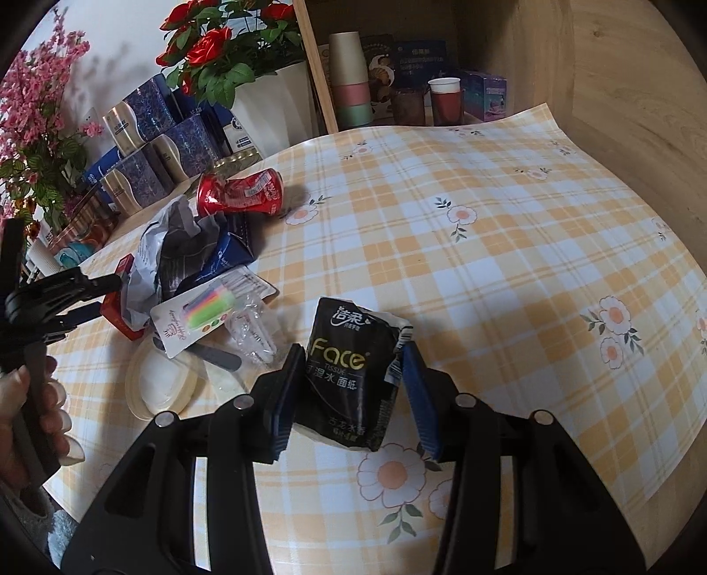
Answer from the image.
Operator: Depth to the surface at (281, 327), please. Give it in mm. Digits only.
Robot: 207
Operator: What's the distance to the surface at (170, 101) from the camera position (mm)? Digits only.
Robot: 462
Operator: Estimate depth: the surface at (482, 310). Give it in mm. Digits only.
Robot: 182
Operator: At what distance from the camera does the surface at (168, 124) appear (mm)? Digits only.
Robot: 488
